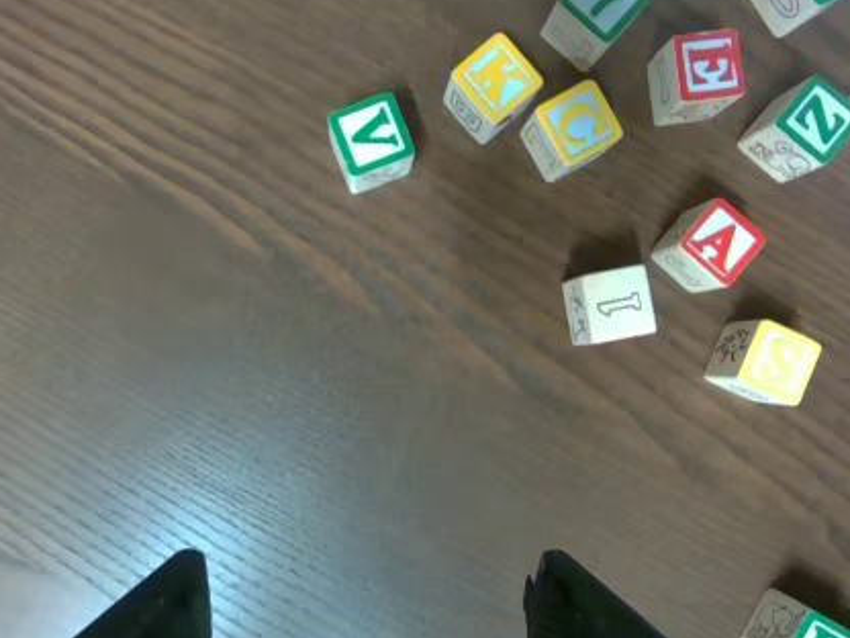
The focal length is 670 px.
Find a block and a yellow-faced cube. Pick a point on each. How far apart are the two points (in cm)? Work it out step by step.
Block: pixel (493, 86), depth: about 28.8 cm
Yellow-faced cube: pixel (765, 356), depth: about 28.7 cm
Difference across the image: about 16.7 cm
Depth difference = 28.8 - 28.7 = 0.1 cm
Total distance = sqrt(difference across the image^2 + depth difference^2) = sqrt(16.7^2 + 0.1^2) = 16.7 cm
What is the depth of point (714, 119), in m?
0.319
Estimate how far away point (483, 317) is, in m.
0.317
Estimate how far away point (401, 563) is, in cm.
31.5
